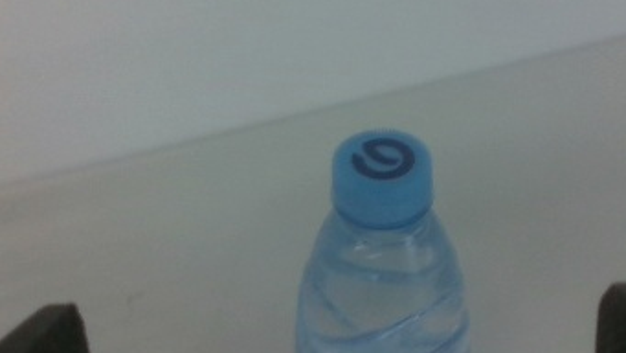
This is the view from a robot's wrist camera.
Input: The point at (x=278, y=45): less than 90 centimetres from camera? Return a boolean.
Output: True
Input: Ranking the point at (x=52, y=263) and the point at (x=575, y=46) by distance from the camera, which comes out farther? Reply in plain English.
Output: I'd go with the point at (x=575, y=46).
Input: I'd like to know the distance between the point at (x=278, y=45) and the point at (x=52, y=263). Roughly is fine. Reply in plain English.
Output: Around 19 centimetres, point to point.
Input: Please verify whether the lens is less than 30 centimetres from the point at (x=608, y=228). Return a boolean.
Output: False
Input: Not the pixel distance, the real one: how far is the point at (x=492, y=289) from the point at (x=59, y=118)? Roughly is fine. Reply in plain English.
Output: ~28 centimetres
